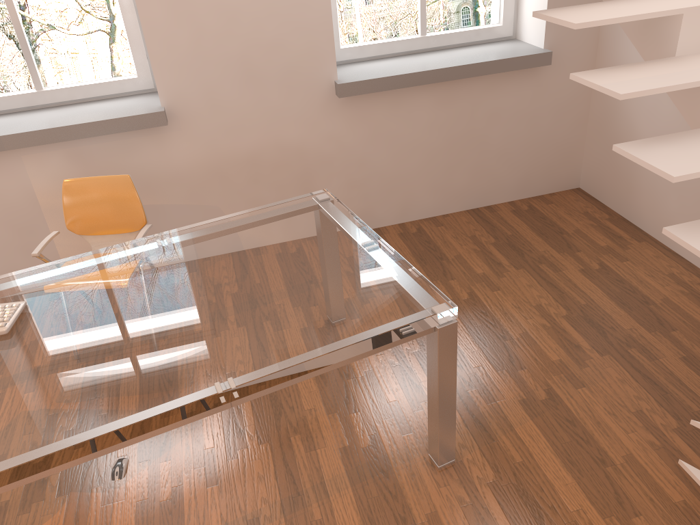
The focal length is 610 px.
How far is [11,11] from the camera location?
10.5 feet

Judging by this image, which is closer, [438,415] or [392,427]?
[438,415]

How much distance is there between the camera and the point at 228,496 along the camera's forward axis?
90.8 inches

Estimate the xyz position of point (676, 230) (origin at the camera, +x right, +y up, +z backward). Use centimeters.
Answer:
(103, 10, -191)

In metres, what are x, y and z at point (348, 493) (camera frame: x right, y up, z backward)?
(0.00, -0.87, -2.28)

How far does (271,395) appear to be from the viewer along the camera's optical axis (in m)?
2.76

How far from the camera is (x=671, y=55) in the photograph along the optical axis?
7.69ft

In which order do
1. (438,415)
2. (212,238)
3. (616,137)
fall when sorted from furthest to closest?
(616,137), (212,238), (438,415)

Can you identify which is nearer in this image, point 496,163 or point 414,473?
point 414,473

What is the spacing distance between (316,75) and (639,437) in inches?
95.6

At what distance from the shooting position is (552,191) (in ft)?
14.0

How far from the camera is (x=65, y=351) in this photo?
1927 mm

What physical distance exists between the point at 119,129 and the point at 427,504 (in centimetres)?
240

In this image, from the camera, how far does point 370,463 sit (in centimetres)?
239

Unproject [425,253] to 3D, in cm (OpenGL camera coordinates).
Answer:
(46, 5, -370)

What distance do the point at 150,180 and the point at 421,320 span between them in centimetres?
217

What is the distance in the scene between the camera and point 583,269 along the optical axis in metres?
3.42

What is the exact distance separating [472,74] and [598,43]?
2.93ft

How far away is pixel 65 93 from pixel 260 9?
123 centimetres

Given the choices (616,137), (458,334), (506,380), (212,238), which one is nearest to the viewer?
(212,238)

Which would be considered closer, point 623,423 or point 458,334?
point 623,423

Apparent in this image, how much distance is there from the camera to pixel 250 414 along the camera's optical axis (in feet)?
8.74

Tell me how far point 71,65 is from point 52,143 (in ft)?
7.18
